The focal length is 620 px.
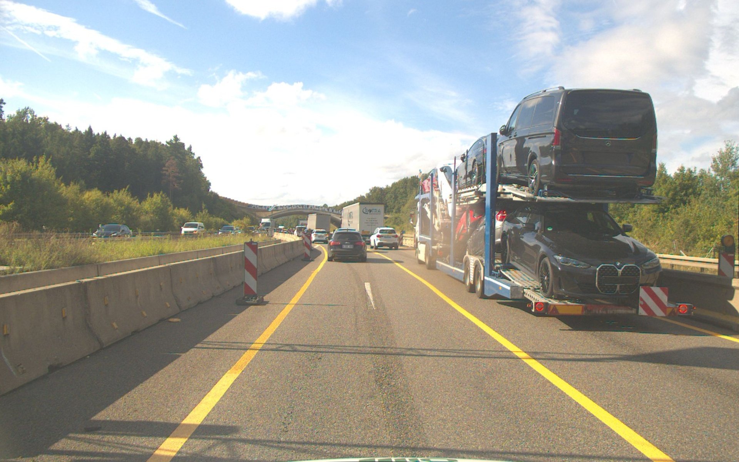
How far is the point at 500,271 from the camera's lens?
44.9ft

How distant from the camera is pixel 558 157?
33.6 feet

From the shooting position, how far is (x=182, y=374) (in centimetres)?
655

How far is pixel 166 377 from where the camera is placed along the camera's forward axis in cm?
643

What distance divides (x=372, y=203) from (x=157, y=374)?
5586 centimetres

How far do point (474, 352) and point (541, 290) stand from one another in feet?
11.4

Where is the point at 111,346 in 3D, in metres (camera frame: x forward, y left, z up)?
(7.85, 3.33, -1.44)

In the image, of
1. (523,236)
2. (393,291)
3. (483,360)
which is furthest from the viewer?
(393,291)

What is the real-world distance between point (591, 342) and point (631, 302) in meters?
1.93

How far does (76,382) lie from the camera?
20.3ft

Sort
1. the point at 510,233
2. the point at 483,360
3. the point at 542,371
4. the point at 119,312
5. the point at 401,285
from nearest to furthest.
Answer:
the point at 542,371
the point at 483,360
the point at 119,312
the point at 510,233
the point at 401,285

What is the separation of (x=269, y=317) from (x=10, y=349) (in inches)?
203

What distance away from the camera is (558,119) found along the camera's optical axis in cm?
1019

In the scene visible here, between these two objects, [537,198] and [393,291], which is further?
[393,291]

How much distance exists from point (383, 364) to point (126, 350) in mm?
3282

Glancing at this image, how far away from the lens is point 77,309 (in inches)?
286

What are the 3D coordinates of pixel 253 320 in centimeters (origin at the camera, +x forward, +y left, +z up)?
(1033, 202, -148)

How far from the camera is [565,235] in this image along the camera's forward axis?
10.4 meters

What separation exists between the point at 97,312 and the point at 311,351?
108 inches

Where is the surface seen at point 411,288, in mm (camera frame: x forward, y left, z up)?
(16162, -939, -1526)

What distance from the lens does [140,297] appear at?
9402 millimetres

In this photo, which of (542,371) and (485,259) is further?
(485,259)

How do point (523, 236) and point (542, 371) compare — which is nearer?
point (542, 371)
